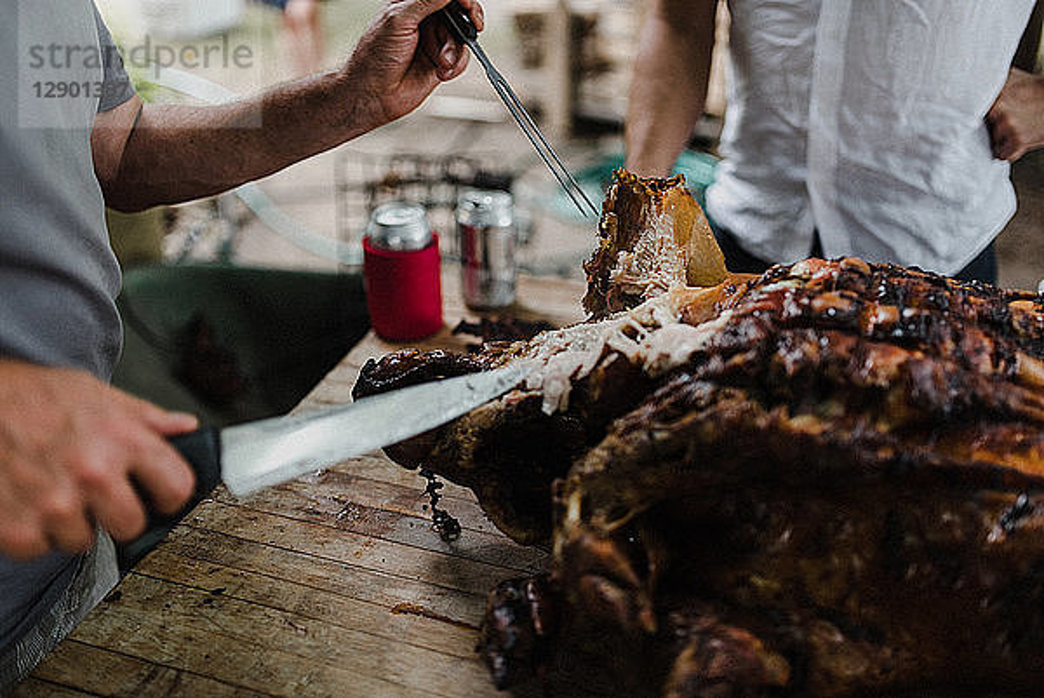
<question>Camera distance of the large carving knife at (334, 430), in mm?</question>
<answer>769 mm</answer>
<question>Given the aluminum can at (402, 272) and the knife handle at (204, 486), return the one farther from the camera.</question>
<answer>the aluminum can</answer>
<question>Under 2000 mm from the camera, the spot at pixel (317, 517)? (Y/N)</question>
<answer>Y</answer>
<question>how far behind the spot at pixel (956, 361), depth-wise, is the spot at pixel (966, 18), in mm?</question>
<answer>255 mm</answer>
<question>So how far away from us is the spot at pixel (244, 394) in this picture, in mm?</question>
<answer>1548 mm</answer>
